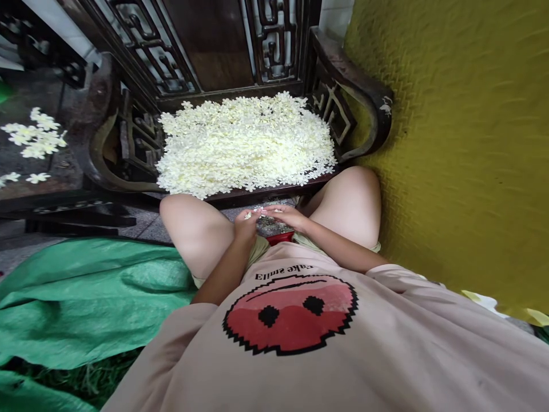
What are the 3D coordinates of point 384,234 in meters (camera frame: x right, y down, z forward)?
(0.311, 0.105, 0.500)

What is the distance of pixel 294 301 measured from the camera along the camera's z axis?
0.760 feet

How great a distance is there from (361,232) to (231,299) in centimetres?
32.3

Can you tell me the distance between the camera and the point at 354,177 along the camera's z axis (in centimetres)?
45.0

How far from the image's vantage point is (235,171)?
0.517 m

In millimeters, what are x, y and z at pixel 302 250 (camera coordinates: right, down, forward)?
(61, 126, 384)

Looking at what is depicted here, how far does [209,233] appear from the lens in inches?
15.85

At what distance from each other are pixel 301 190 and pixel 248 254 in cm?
52.7

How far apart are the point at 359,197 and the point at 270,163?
280 millimetres

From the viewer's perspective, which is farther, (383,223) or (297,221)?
(383,223)

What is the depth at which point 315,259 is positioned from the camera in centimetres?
36.2

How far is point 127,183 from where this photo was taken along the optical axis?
41.1 cm

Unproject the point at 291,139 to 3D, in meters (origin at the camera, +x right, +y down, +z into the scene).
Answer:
(0.049, -0.252, 0.515)

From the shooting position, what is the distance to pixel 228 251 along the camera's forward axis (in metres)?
0.377

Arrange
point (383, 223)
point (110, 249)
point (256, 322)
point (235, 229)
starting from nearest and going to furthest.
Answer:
1. point (256, 322)
2. point (235, 229)
3. point (383, 223)
4. point (110, 249)

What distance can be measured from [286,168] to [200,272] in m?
0.422

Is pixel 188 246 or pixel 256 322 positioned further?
pixel 188 246

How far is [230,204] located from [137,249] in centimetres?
41.5

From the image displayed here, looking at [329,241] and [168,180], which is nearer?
[329,241]

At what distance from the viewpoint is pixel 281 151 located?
512mm

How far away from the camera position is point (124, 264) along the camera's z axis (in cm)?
59.3

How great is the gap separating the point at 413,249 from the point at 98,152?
703 mm

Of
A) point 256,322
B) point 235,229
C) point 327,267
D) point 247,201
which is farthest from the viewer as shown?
point 247,201
